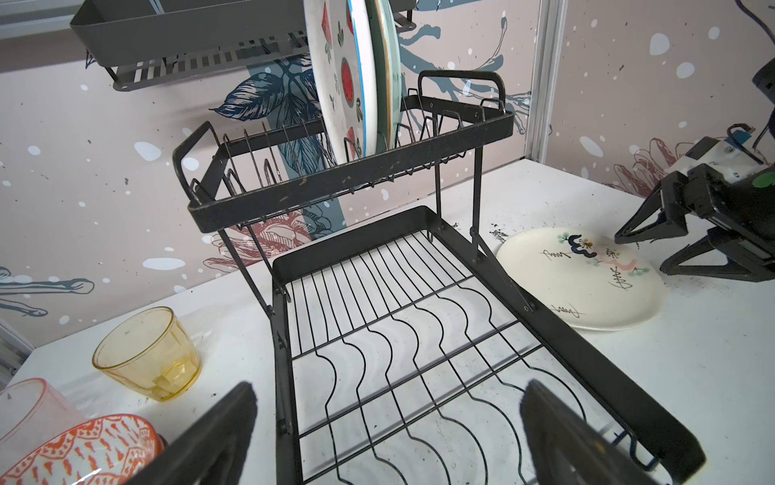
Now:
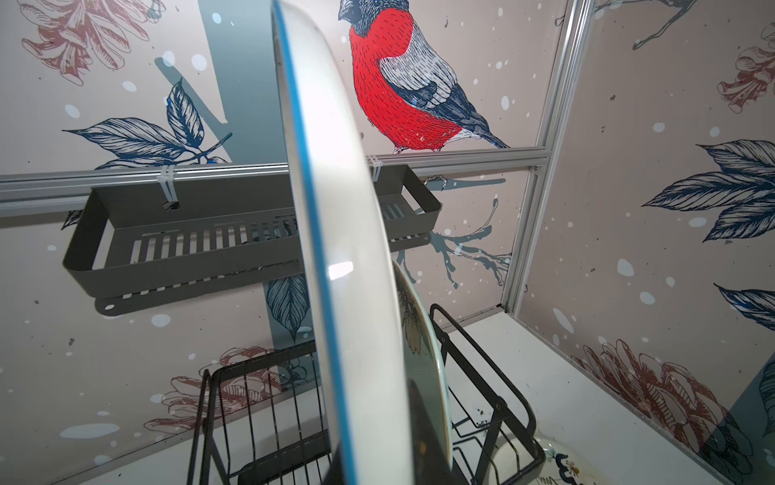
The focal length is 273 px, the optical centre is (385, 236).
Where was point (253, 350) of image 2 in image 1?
hidden
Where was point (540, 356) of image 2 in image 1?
[563, 182]
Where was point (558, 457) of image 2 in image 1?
[571, 238]
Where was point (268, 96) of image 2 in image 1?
out of view
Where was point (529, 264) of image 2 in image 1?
[552, 98]
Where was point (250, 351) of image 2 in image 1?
hidden
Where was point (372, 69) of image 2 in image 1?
out of view
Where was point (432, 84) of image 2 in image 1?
out of view
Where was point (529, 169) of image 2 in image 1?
out of view
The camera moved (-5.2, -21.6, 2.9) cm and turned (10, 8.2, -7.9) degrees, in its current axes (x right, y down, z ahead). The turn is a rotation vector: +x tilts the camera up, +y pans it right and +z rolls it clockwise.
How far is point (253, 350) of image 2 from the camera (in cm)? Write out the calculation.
In image 1: hidden, so can't triangulate
Depth ≈ 52.1 cm
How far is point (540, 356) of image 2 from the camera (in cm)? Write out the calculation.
In image 1: (563, 182)
Lens distortion: small, but non-square pixels can throw off triangulation
Depth ≈ 64.5 cm
